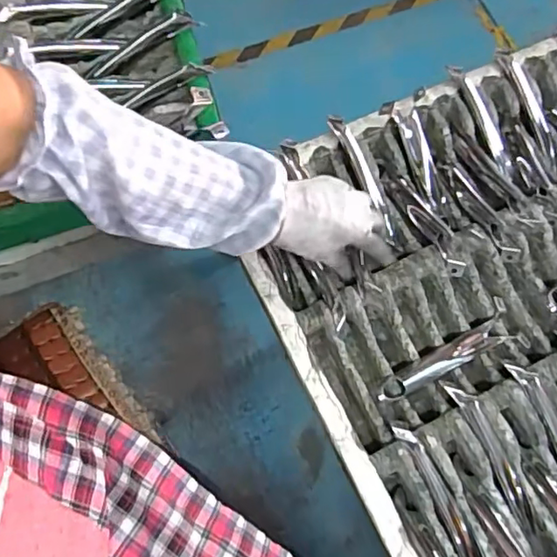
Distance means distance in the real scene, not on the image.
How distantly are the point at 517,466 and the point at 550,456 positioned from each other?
4.0 cm

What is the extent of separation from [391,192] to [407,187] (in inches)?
0.96

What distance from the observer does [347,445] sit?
0.560 m

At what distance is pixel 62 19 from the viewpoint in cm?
74.0

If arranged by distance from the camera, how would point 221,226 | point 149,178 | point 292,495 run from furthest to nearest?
point 292,495 > point 221,226 > point 149,178

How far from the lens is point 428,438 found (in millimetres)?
557

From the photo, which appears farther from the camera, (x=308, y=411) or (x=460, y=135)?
(x=308, y=411)

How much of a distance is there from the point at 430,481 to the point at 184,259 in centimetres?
85.8

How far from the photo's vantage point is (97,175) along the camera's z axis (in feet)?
1.497

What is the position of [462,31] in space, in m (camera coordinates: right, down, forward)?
(0.478, -0.645, 1.452)

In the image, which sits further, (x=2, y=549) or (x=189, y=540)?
(x=189, y=540)

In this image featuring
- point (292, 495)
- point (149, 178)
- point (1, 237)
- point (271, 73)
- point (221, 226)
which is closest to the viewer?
point (149, 178)

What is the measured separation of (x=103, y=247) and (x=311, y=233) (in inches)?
13.62

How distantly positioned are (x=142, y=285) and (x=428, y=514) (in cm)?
87.3

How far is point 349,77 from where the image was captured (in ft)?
4.720

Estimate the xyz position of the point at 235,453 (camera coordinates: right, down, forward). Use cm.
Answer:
(-8.2, 34.4, 115.4)

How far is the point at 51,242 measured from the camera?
73.6 cm

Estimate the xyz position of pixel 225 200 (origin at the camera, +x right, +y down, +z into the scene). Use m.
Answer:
(-0.047, -0.069, 0.517)

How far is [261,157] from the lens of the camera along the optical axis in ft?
1.786

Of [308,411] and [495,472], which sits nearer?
[495,472]

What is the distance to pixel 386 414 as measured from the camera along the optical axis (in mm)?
606

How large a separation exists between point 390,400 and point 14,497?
0.350 metres

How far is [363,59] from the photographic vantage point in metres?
1.458
